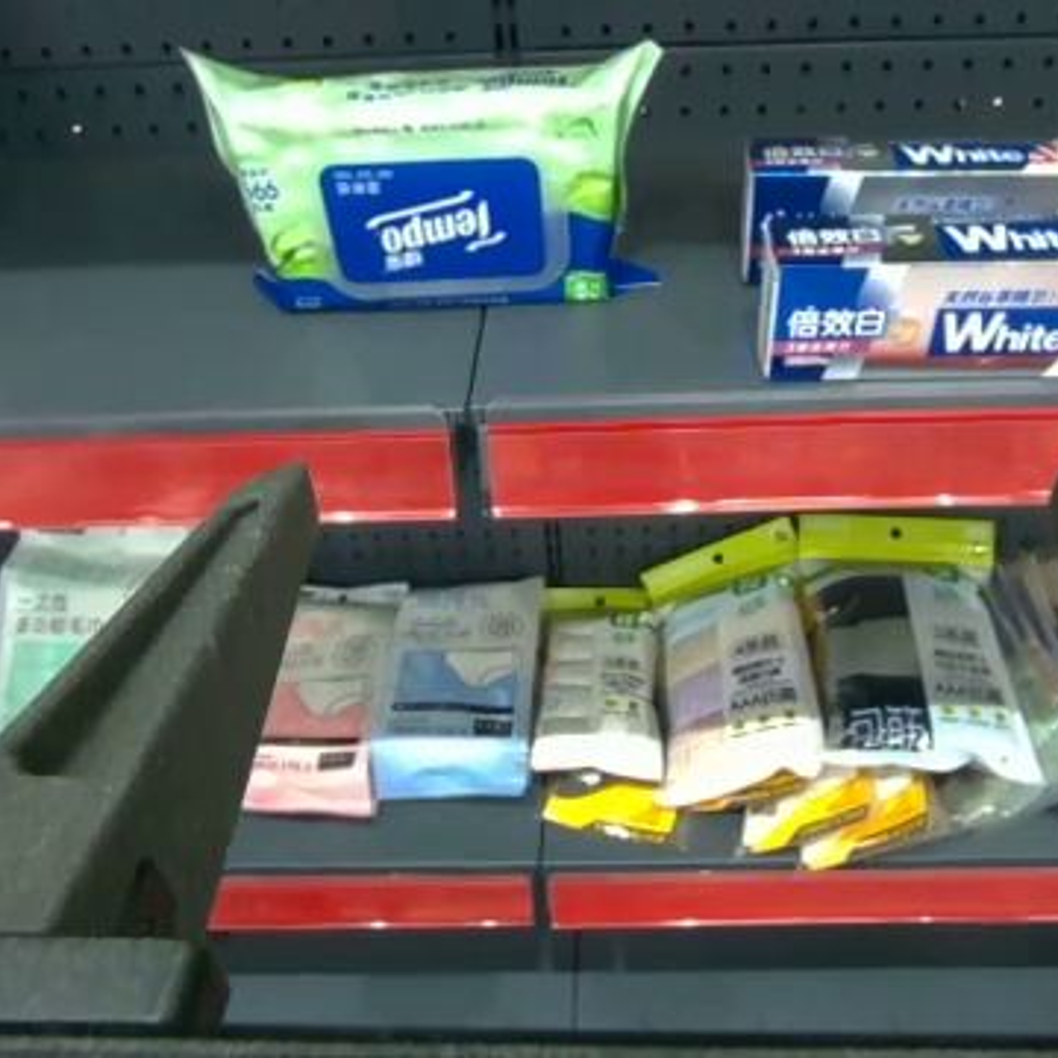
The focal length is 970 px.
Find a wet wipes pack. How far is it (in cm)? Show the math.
Pixel: (433, 180)
Endpoints: (239, 182), (621, 172)
Size in pixels = sqrt((621 - 239)**2 + (182 - 172)**2) = 382 px
Real size ~ 16.3 cm
Distance = focal length * real size / size in pixels = 970 * 16.3 / 382 = 41.4 cm
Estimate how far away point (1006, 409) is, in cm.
38.1
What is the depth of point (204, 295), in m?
0.473
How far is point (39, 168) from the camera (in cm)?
59.5
